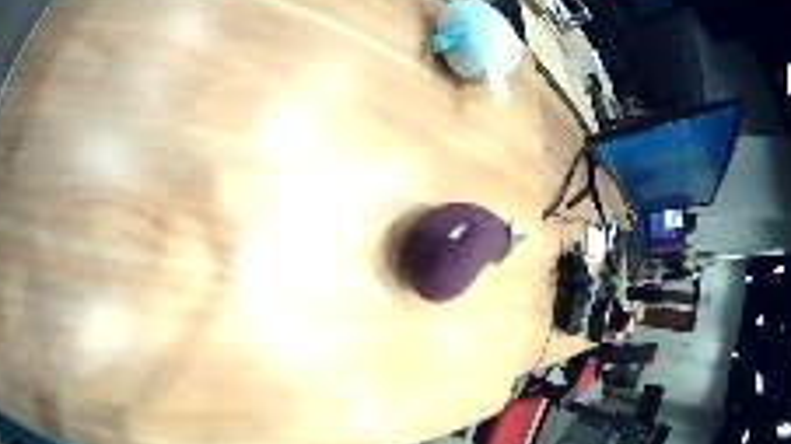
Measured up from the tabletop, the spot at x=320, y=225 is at 0.000 m.
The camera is 0.228 m above the tabletop.
